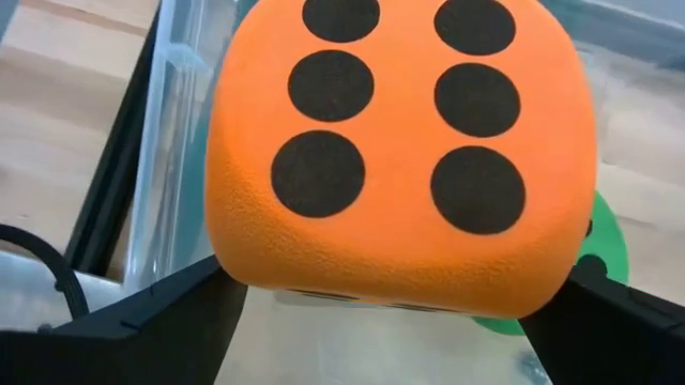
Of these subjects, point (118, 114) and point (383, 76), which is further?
point (118, 114)

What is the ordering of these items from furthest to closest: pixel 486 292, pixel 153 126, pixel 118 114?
pixel 118 114
pixel 153 126
pixel 486 292

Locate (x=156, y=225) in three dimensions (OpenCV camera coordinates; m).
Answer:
(-0.062, 0.010, 0.113)

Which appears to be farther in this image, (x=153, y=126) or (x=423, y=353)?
(x=423, y=353)

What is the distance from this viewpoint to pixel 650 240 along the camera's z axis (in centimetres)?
26.9

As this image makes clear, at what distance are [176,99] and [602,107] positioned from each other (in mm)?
314

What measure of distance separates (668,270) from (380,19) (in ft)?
1.07

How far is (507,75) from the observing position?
68 mm

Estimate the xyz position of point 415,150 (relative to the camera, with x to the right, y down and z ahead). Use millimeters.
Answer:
(13, -8, 64)

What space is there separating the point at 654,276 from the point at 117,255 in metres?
0.40

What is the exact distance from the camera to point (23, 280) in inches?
9.19

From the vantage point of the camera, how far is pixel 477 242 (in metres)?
0.06

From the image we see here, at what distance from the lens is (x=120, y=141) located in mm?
245

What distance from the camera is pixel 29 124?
0.26m

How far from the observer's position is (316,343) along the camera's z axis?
0.819ft

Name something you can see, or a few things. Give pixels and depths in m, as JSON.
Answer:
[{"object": "orange die", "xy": [401, 150], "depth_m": 0.064}]

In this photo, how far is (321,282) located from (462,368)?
235 mm

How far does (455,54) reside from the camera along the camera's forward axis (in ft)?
0.23
